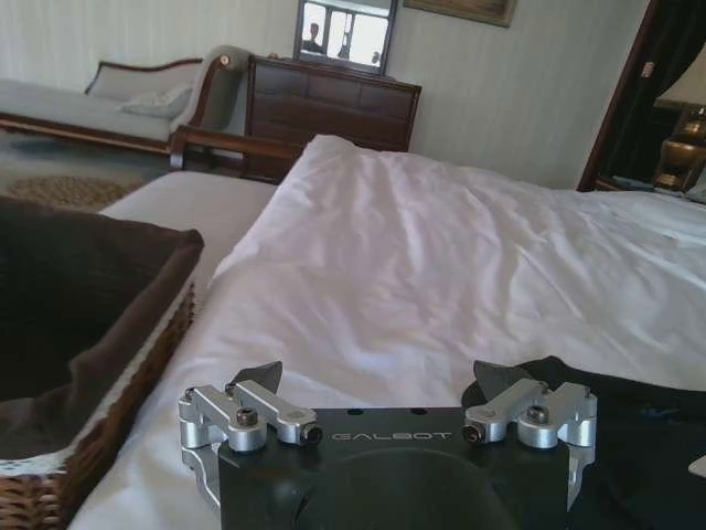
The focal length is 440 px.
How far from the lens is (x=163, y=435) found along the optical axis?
0.26 metres

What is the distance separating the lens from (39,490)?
262mm

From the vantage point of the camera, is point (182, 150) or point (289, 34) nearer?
point (182, 150)

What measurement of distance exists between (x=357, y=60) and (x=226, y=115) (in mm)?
1015

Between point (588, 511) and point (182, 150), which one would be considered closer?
point (588, 511)

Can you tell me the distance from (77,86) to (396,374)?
3.67 metres

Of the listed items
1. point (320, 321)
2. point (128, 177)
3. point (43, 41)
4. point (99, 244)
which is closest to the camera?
point (320, 321)

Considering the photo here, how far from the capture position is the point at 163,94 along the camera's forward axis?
2.67 m

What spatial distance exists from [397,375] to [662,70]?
3714mm

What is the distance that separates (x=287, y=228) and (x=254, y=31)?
2936 mm

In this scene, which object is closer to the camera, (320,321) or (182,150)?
(320,321)

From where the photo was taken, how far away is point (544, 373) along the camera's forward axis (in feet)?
1.39

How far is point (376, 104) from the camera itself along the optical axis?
2826 mm

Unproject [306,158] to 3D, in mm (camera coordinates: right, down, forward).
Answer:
(-134, -310, 1201)

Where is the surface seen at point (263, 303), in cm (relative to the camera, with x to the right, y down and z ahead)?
(-8.7, 3.1, 41.2)

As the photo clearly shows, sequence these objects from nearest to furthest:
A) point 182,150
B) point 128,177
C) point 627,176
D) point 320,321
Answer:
point 320,321 → point 182,150 → point 128,177 → point 627,176

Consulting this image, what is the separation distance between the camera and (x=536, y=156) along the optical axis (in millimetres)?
3422

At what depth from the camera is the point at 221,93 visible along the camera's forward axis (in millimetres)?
2682

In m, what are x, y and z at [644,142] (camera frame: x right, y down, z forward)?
(2.166, -0.955, 3.216)

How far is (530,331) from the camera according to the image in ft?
1.69

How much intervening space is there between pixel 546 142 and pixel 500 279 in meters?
3.18

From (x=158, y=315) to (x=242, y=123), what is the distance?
290.4cm

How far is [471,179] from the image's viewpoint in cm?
141.5
